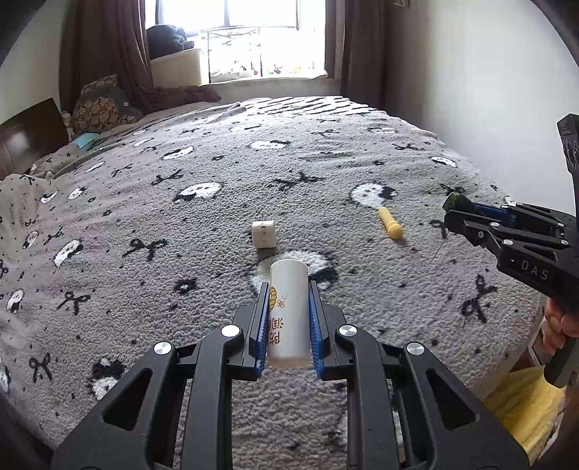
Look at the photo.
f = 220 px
Prompt: what is distance of the bed near x=180, y=217 to the camera
(in m)
Response: Approximately 0.333m.

Prompt: Which one is closer to the lens, point x=444, y=166 or point x=124, y=123, in this image?
Response: Point x=444, y=166.

Prompt: Farther one, point x=150, y=346 or point x=306, y=86?
Response: Point x=306, y=86.

Prompt: Guess how far point x=443, y=86 is from the lens. (in m)
Response: Approximately 1.003m.

Prompt: How far is point x=369, y=258 from me, looking through this camera in m?
Response: Approximately 0.265m.

Prompt: depth from camera for point x=302, y=170
(in m)
Response: Approximately 0.427m.

